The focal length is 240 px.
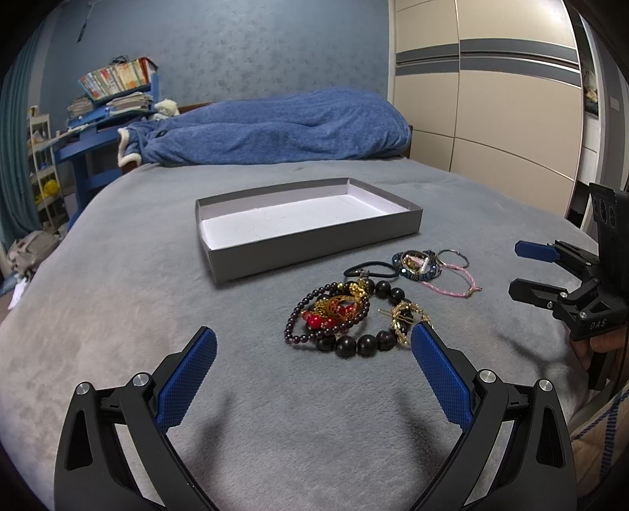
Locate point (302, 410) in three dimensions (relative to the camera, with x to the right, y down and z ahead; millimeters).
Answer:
(-7, 87, 121)

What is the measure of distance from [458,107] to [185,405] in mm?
1849

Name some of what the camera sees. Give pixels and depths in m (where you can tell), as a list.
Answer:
- gold ring-shaped clip [405, 315]
- grey bedcover [118, 322]: 0.163 m

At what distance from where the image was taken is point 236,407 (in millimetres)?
119

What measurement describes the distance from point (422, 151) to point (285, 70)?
1.252 m

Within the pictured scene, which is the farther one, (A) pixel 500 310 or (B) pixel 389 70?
(B) pixel 389 70

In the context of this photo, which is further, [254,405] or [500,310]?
[500,310]

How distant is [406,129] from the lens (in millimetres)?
1029

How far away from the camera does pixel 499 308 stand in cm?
19.1

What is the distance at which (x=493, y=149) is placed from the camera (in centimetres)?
104.1

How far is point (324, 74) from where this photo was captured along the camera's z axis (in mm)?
1543

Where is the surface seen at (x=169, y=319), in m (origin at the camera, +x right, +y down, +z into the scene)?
(-0.125, 0.052, 0.178)

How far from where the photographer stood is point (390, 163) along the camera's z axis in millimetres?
954

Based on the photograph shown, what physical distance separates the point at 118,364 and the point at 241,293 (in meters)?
0.131

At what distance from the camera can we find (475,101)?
1.026 meters

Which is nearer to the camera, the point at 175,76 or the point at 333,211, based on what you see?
the point at 333,211

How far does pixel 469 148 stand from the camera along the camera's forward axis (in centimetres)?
121.4

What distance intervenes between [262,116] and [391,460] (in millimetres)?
1299
